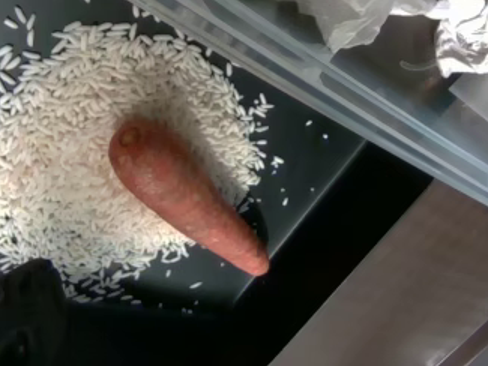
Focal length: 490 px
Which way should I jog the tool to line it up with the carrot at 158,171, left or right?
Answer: I'd say left.
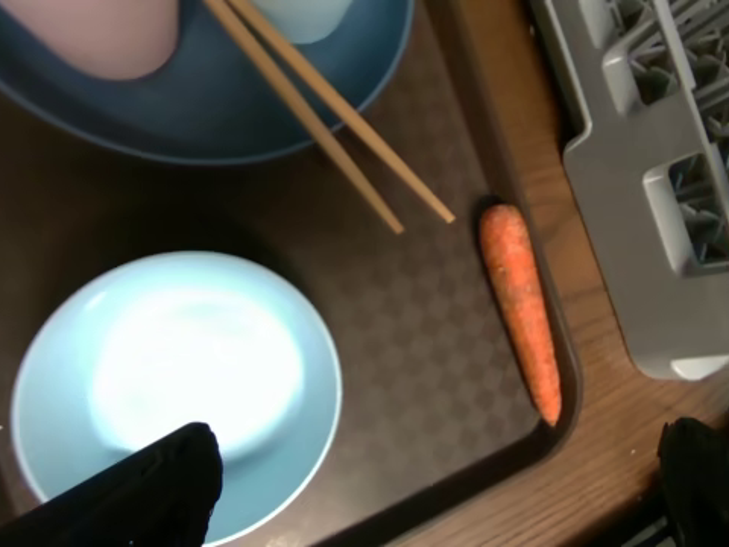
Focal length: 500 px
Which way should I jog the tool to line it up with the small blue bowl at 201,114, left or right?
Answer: I'd say left.
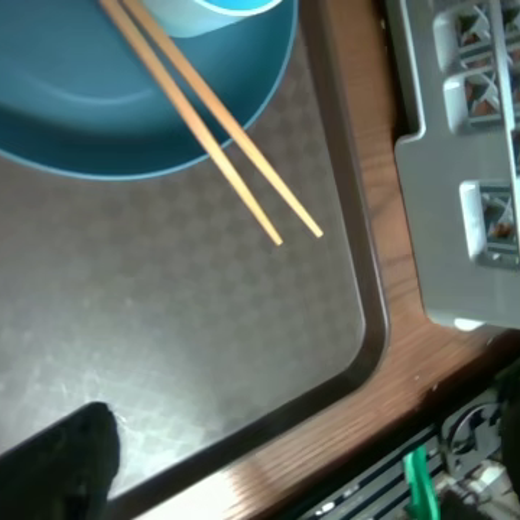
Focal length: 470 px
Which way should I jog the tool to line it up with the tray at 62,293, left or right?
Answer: I'd say left.
